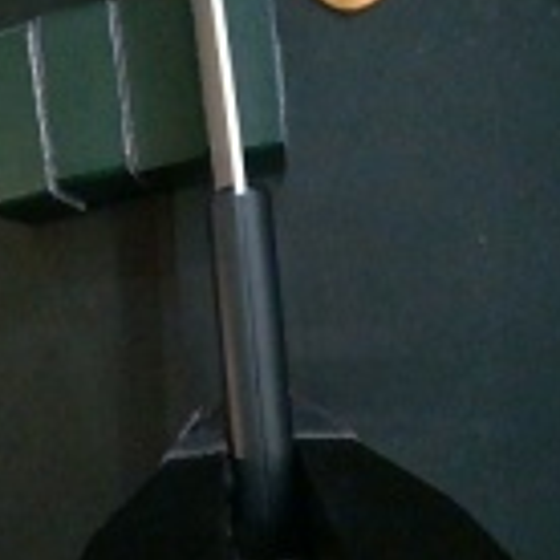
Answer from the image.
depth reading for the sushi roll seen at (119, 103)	166 mm
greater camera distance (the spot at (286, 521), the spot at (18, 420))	the spot at (18, 420)
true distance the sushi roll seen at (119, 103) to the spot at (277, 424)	88 mm
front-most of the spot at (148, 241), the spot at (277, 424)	the spot at (277, 424)
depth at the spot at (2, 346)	197 mm
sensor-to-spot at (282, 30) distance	206 mm
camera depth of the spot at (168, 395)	199 mm
